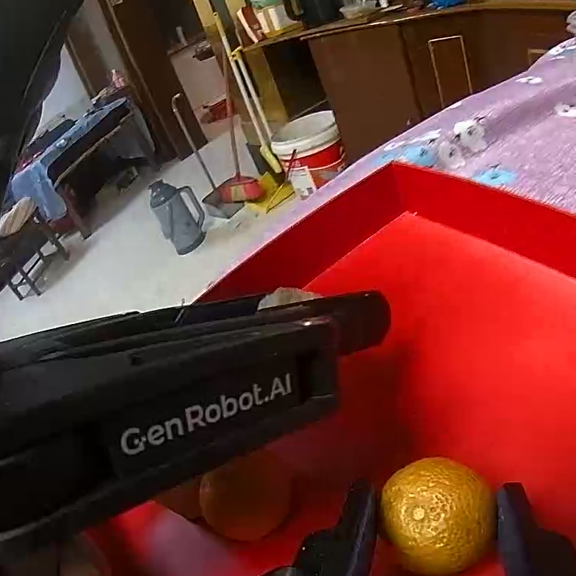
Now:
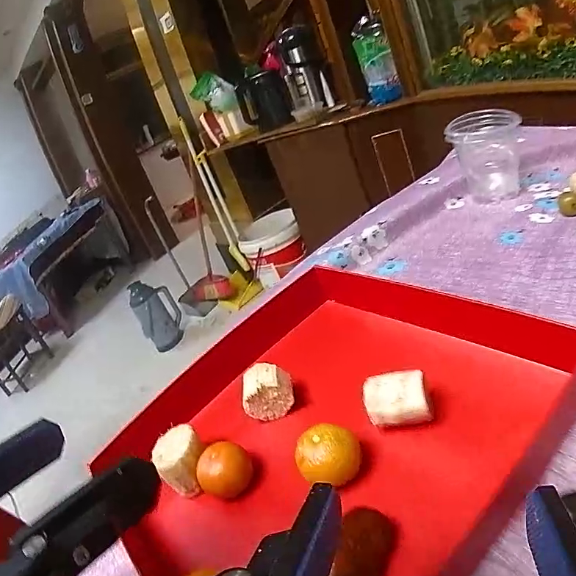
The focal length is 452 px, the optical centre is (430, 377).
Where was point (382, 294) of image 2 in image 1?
[493, 210]
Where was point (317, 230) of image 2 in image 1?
[360, 134]
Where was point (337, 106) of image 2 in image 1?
[391, 6]
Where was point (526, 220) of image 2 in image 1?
out of view
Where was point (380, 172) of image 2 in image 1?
[434, 80]
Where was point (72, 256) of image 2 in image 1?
[93, 156]
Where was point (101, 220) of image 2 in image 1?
[125, 120]
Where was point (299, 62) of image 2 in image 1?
out of view
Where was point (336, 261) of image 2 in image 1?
[418, 159]
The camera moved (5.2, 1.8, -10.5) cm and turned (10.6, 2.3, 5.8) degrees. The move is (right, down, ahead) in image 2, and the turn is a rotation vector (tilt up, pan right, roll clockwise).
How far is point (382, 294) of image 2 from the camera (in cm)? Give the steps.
Match in image 1: (493, 210)
Lens distortion: too large to triangulate
Depth by eye ≈ 31.1 cm
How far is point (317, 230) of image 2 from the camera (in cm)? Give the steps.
Match in image 1: (360, 134)
Lens distortion: too large to triangulate
Depth by eye ≈ 168.6 cm
